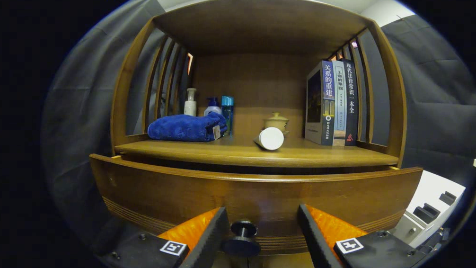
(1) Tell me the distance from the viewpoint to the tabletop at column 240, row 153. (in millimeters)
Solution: 221
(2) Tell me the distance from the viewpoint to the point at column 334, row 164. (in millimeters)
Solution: 177
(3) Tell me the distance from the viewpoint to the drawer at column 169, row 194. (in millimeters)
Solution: 153
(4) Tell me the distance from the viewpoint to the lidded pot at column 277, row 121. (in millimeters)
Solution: 441
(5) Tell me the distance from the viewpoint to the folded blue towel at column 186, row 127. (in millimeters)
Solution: 327
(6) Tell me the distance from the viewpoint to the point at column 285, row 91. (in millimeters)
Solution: 523
